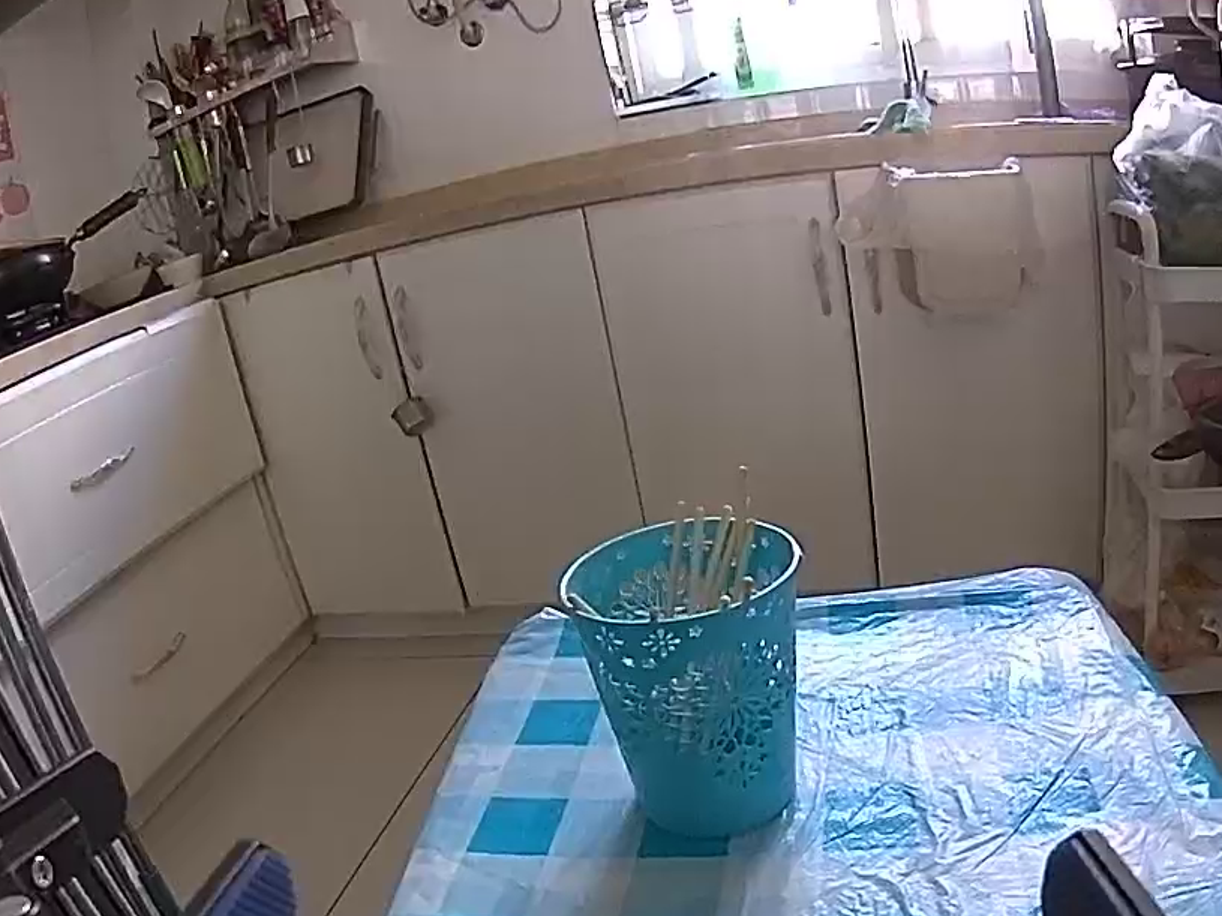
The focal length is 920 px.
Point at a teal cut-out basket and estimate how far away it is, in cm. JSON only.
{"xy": [699, 694], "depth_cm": 48.7}
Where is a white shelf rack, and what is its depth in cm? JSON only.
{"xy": [1149, 288], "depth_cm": 93.3}
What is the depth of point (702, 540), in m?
0.567
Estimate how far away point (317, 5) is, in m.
1.627
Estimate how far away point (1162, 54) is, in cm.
127.7
